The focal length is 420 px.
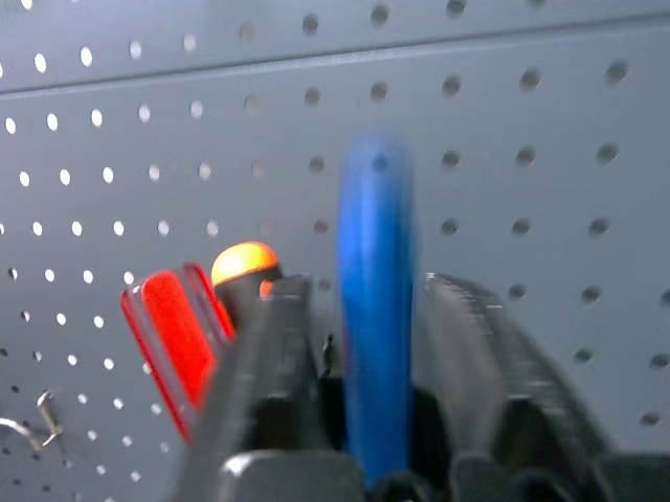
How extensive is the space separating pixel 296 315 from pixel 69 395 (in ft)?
0.796

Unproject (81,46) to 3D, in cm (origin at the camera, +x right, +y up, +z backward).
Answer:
(-11.1, 9.1, -17.8)

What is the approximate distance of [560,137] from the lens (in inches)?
5.69

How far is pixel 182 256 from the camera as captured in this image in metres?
0.201

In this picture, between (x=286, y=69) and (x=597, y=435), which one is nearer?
(x=597, y=435)

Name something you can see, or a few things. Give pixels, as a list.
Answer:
- blue-handled screwdriver (373, 304)

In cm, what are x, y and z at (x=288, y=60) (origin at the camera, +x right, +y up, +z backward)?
(-1.8, 7.6, -16.0)

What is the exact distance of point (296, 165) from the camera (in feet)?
0.568

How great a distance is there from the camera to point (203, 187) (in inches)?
7.35

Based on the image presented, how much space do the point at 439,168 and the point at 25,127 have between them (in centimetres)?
19.6

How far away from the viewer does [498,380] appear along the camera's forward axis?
66 millimetres

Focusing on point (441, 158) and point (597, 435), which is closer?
point (597, 435)

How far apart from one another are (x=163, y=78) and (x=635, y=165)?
185mm

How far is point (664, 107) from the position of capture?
0.441 feet

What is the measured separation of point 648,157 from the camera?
140 mm

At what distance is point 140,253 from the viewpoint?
206mm

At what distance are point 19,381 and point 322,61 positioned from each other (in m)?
0.268
